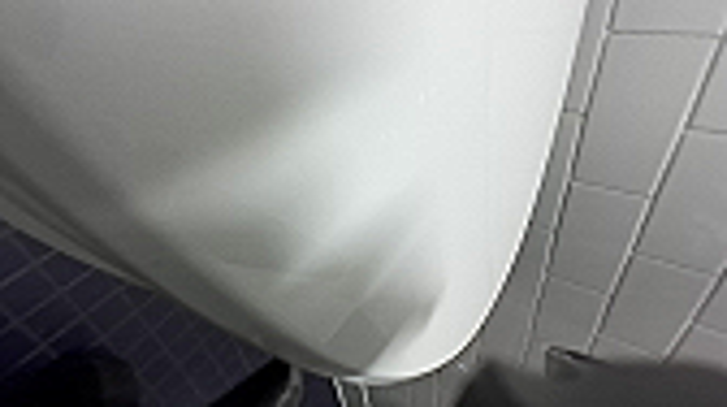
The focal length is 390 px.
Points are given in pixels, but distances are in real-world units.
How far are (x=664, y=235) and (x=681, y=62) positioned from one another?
17.9cm

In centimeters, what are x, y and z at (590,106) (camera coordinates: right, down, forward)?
(23.1, -10.7, 38.3)

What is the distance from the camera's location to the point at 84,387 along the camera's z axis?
46.7 cm

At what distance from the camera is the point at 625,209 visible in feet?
1.368

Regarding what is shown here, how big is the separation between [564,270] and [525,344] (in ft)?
0.628

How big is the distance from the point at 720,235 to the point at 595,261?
12.1 cm

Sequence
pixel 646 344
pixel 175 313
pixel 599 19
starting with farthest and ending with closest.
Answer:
pixel 175 313 > pixel 646 344 > pixel 599 19

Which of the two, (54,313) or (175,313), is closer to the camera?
(54,313)

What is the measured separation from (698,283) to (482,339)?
1.128ft

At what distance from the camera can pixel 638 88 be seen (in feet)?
1.157

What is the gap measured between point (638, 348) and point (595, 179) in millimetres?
255

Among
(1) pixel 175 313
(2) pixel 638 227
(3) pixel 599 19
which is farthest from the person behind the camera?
(1) pixel 175 313

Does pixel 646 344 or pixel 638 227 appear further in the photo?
pixel 646 344

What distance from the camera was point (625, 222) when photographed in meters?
0.424

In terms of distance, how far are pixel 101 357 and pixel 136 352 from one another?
3.44 inches

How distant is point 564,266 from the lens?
50.1 centimetres

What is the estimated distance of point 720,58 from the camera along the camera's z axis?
31.1 cm

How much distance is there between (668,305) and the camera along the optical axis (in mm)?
447

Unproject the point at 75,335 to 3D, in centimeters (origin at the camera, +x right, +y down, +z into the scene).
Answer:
(-38.1, 16.5, 52.1)

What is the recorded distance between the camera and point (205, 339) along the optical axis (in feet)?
2.353

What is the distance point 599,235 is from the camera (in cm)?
45.0

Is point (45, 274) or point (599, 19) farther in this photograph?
point (45, 274)

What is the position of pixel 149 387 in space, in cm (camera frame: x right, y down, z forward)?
(-34.3, 28.7, 63.7)
